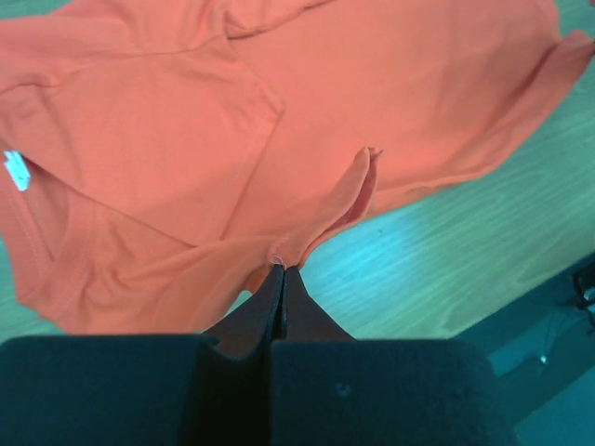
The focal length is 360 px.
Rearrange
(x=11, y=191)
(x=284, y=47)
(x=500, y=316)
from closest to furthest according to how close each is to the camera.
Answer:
(x=11, y=191), (x=284, y=47), (x=500, y=316)

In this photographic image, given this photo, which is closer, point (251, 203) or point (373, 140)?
point (251, 203)

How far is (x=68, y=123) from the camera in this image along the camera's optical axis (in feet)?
0.940

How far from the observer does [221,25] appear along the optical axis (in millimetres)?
312

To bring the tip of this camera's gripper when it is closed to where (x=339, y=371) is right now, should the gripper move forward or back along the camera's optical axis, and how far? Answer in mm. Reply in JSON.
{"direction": "back", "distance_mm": 118}

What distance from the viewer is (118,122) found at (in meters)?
0.299

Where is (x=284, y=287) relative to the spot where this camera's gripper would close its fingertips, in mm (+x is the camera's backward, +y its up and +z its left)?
(34, -3, -1)

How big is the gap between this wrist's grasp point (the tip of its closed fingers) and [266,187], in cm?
19.3

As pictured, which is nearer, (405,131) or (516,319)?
(405,131)

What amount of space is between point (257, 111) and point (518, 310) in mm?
356

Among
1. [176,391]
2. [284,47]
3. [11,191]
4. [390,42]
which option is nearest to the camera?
[176,391]

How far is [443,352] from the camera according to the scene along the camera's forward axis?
0.033 meters

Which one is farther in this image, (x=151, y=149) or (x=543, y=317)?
(x=543, y=317)

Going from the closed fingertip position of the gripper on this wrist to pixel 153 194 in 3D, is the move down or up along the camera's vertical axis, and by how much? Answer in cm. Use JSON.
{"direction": "up", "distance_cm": 4.4}

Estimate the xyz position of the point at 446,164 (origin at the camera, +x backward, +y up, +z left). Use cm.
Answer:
(-38.4, 6.7, -15.5)

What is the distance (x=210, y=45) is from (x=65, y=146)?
0.146 m

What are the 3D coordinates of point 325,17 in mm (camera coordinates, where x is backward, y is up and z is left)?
(-354, 207, -25)

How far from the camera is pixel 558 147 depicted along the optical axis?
0.427 metres

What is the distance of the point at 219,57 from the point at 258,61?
0.121 feet

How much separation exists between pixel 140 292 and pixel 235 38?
0.788 ft

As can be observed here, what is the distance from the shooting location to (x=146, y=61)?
1.000ft

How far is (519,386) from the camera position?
15.96 inches

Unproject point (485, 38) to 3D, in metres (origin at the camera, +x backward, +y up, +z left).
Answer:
(-0.404, 0.213, -0.208)

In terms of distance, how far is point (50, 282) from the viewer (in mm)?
281

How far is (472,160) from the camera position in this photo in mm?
383

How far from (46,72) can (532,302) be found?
1.727 feet

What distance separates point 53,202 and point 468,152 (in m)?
0.394
